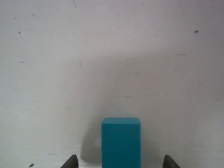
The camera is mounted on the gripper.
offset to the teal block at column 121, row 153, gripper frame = right by 2 mm, up by 13 mm and back by 3 mm
